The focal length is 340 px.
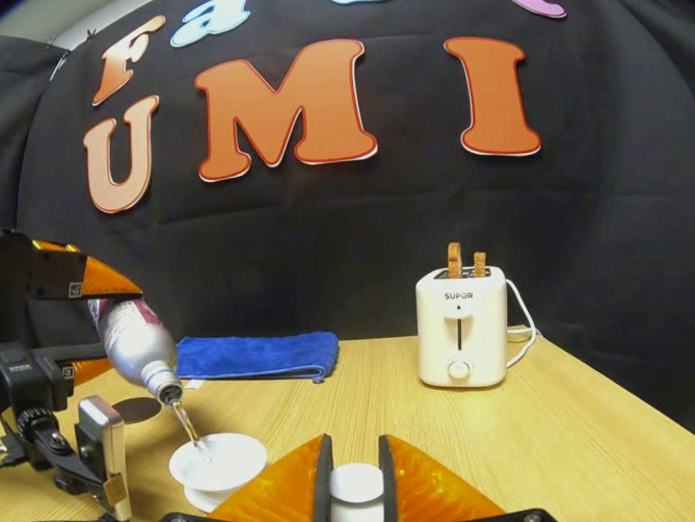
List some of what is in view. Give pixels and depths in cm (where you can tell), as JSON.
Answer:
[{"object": "folded blue cloth", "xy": [257, 356], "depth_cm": 56.9}, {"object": "bottle", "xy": [136, 344]}, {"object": "cream toaster", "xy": [458, 329], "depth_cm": 38.3}, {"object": "wooden table", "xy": [598, 472], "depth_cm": 16.4}, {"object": "white teacup lid", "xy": [356, 485], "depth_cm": 9.8}]

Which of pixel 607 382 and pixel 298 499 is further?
pixel 607 382

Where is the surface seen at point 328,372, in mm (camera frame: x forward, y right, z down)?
(497, -30, 200)

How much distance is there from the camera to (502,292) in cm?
37.1

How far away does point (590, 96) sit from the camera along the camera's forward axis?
444 millimetres

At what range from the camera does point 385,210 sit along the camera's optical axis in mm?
585

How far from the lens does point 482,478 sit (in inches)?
8.18

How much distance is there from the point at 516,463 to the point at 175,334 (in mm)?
719

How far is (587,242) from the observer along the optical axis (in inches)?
20.03

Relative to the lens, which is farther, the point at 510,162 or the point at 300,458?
the point at 510,162

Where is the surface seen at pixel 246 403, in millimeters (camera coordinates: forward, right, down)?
(414, -144, 226)

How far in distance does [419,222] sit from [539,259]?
0.791ft

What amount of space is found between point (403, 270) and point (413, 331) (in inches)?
5.55

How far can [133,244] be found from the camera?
0.66 meters

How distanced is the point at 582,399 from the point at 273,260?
0.58 metres

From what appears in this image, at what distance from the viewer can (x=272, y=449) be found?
0.965 ft

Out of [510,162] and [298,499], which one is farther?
[510,162]

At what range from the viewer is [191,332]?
673 mm
